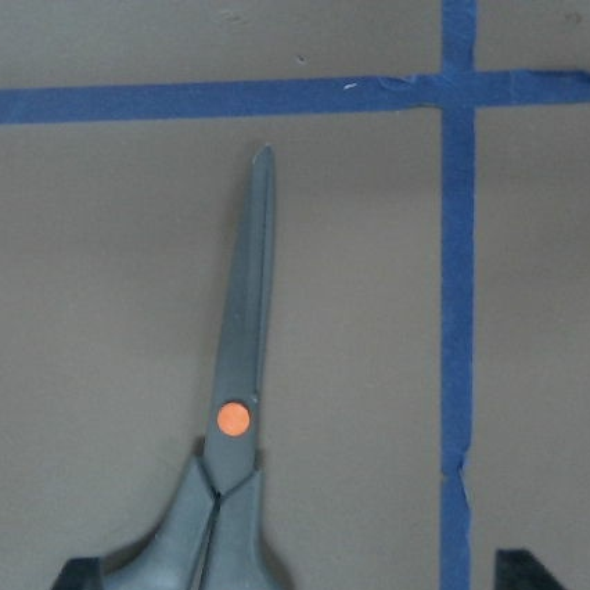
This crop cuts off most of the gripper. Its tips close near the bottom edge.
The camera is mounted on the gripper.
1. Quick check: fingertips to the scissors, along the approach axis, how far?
0.041 meters
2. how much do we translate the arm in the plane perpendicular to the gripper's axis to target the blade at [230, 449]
0.017 meters to the left, 0.018 meters up
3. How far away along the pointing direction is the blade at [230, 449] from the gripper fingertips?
0.042 meters
